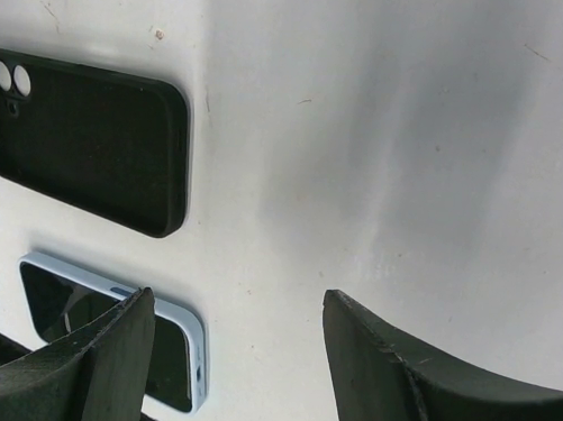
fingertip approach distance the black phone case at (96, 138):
0.107 m.
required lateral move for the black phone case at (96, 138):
Left.
